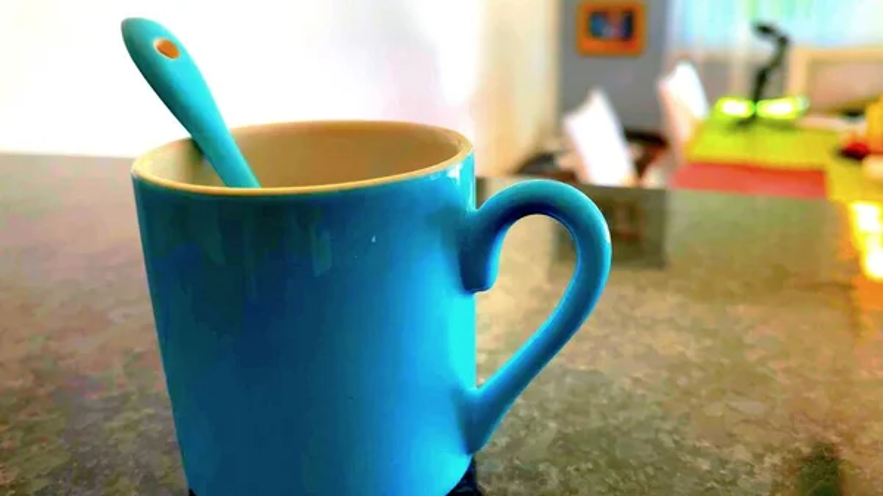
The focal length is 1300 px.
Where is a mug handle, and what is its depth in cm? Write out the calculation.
Pixel: (568, 306)
Edge pixels: (480, 448), (557, 183)
Apparent size = sqrt((557 - 480)**2 + (448 - 183)**2) = 276 px
Physical size ~ 6.6 cm
Distance from the camera = focal length * physical size / apparent size = 1300 * 6.6 / 276 = 31.1 cm
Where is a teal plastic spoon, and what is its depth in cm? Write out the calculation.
Pixel: (186, 97)
Edge pixels: (131, 18), (247, 187)
Apparent size = sqrt((247 - 131)**2 + (187 - 18)**2) = 205 px
Physical size ~ 5.3 cm
Distance from the camera = focal length * physical size / apparent size = 1300 * 5.3 / 205 = 33.6 cm
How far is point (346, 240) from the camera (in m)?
0.293
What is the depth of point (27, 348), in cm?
42.8
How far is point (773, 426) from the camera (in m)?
0.363
